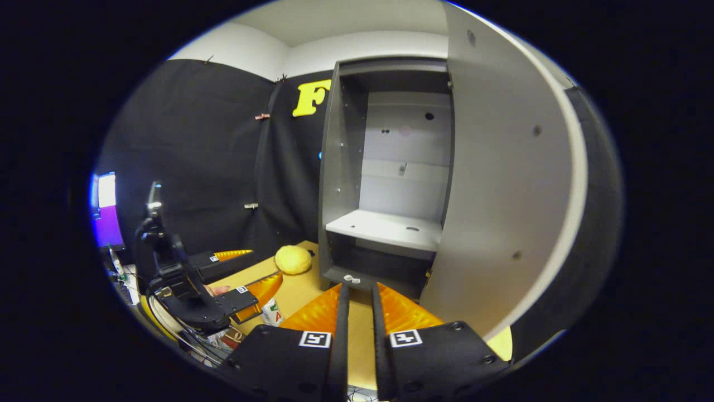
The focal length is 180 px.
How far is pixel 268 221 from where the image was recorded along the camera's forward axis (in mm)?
1002

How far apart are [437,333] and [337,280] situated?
48.2 cm

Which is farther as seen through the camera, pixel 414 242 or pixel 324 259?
pixel 324 259

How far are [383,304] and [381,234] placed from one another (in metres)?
0.346

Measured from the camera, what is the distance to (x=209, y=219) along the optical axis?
27.50 inches

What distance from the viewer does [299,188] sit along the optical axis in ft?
3.069

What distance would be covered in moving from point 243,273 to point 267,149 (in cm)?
81.4

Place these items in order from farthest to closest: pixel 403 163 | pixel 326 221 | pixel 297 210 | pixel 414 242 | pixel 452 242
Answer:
pixel 297 210 > pixel 403 163 > pixel 326 221 > pixel 414 242 > pixel 452 242

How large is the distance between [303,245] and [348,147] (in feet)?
2.073

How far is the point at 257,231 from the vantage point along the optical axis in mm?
992

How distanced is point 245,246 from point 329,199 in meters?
0.807

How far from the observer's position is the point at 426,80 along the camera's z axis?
408mm

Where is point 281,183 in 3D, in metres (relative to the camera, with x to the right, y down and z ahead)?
(-0.449, -0.147, 0.968)

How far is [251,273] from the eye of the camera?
0.581 meters

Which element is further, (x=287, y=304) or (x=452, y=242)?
(x=287, y=304)

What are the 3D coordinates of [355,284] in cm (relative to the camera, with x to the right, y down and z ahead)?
(-1.1, 26.2, 47.7)

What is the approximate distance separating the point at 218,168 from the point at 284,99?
0.684 m

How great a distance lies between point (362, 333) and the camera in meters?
0.388

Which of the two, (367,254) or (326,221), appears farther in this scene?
(367,254)

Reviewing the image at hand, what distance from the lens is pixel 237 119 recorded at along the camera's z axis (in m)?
0.781

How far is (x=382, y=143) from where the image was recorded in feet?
2.050

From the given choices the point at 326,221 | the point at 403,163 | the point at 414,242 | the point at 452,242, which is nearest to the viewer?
the point at 452,242

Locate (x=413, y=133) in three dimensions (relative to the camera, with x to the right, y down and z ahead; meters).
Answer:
(0.198, -0.297, 0.581)
